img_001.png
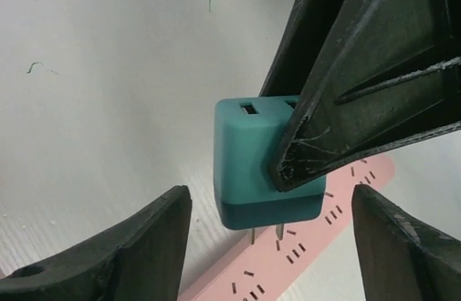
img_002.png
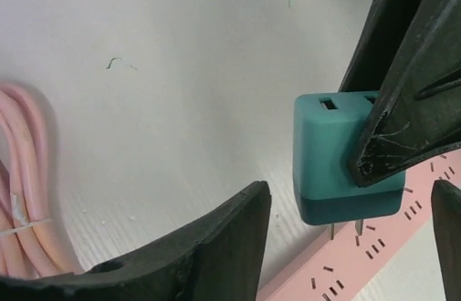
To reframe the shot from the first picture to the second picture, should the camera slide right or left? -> Left
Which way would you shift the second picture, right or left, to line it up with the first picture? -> Left
